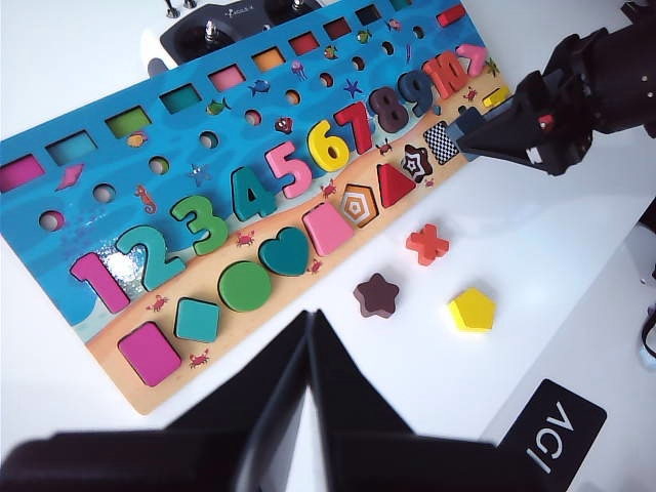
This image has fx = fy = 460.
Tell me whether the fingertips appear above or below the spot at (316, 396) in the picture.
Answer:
above
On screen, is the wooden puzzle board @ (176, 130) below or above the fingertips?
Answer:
above
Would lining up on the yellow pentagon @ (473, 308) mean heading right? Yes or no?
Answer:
yes
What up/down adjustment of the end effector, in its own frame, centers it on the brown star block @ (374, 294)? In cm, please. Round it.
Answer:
down by 11 centimeters
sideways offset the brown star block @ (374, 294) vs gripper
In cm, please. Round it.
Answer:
right by 3 centimeters
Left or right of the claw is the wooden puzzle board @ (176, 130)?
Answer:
left
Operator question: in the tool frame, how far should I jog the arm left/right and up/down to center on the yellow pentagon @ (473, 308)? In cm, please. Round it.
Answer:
right by 11 centimeters; down by 13 centimeters
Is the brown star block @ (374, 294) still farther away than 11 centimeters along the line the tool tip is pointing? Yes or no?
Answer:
yes
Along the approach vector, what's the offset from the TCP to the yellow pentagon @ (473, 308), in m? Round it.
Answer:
approximately 0.20 meters
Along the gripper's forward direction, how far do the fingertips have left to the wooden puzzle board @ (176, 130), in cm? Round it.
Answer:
approximately 20 centimeters
